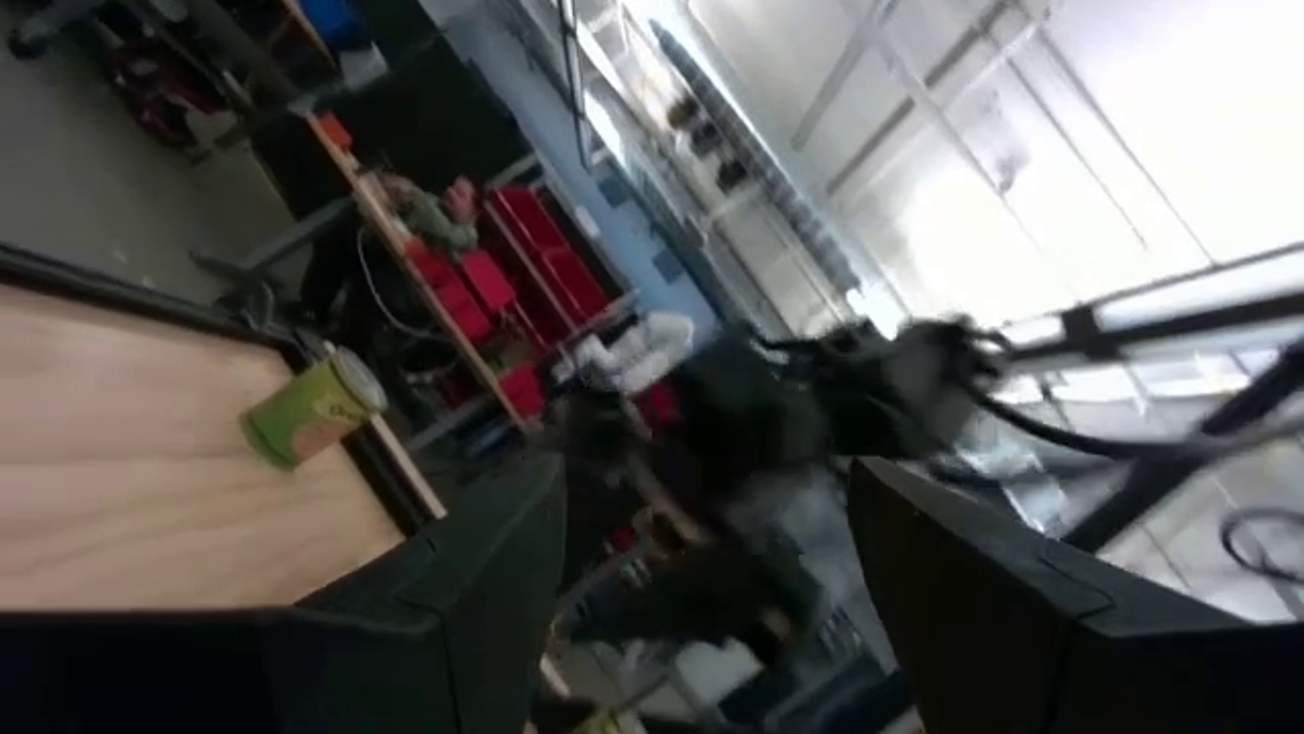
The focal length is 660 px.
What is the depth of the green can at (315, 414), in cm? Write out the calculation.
True span ≈ 6.6 cm
Opposite edges: (292, 381), (335, 443)
Span in the image = √((335 − 292)² + (443 − 381)²) = 75 px
Depth = focal length × true span ÷ span in the image = 660 × 6.6 ÷ 75 = 58.1 cm
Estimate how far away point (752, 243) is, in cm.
473.5
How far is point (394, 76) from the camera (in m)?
4.238
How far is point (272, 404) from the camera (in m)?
0.573
